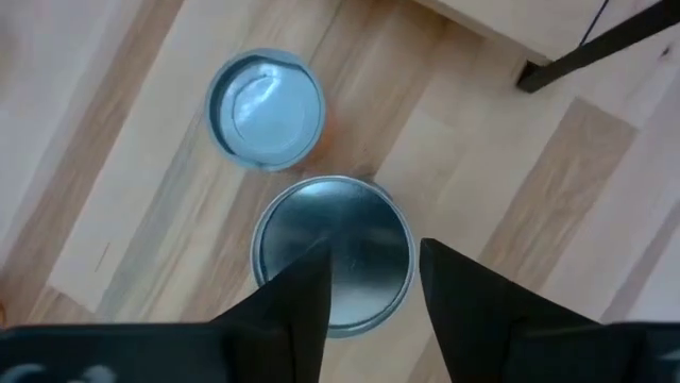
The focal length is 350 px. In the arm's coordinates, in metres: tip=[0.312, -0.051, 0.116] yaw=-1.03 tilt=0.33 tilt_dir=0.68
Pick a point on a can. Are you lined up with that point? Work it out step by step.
Can: at (334, 207)
Where the gripper would land: (370, 229)
Gap right in the image: about -0.019 m
Gap up in the image: about 0.011 m
Image right, in the arm's axes = (cos(yaw), sin(yaw)) = (cos(-1.03), sin(-1.03)) = (0.515, -0.857)
Image up, in the arm's axes = (-sin(yaw), cos(yaw)) = (0.857, 0.515)
Move = gap right * image right + gap up * image up = -0.019 * (0.515, -0.857) + 0.011 * (0.857, 0.515) = (0.000, 0.022) m
Goal = tip + move = (0.312, -0.051) + (0.000, 0.022) = (0.312, -0.029) m
Distance to move = sqrt(0.000^2 + 0.022^2) = 0.022 m
Lined up (within 0.02 m)? 0.022 >= 0.02, so no
